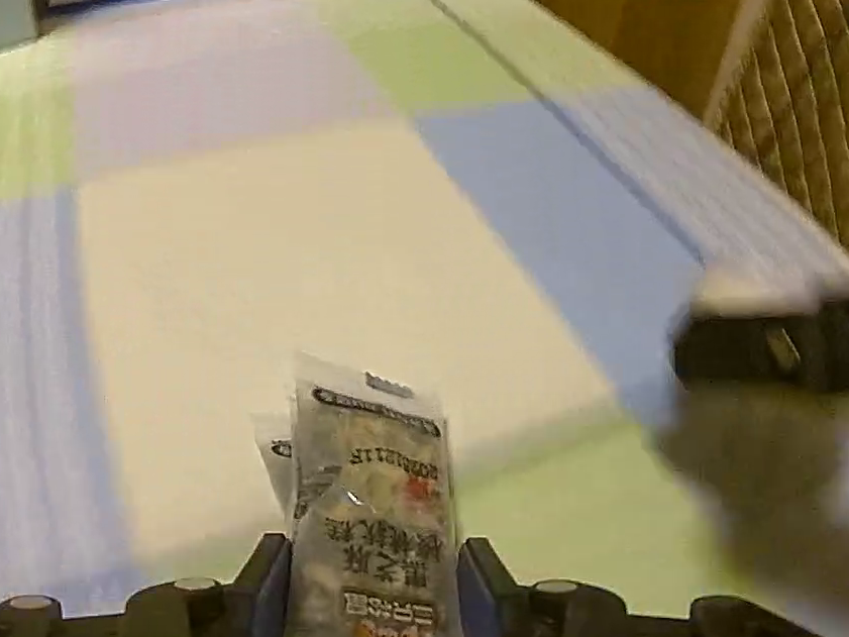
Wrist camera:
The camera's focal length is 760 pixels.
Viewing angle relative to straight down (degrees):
46°
